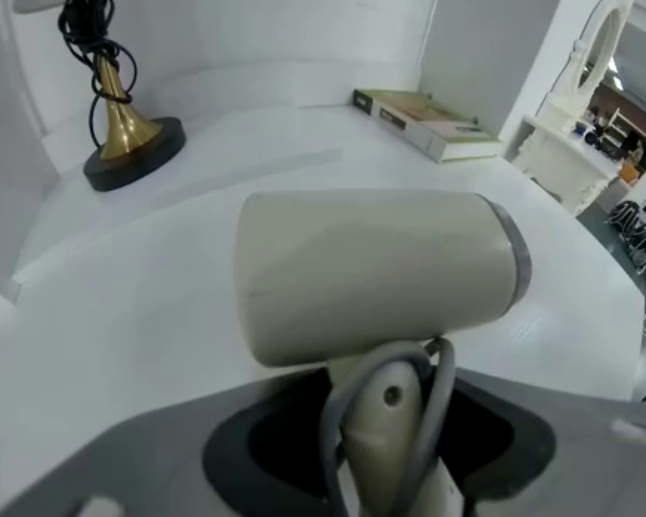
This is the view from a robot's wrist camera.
[INFO] farthest of point (250, 166) and point (482, 110): point (482, 110)
[INFO] deeper object, point (532, 303) vs point (357, 423): point (532, 303)
[INFO] point (417, 285) camera range (centimeters): 6.4
[INFO] point (173, 339) distance from viewpoint (centimeters): 13.0
[INFO] point (555, 299) distance from lens (centimeters): 13.0
[INFO] point (357, 423) → point (250, 166) length (centimeters): 23.3
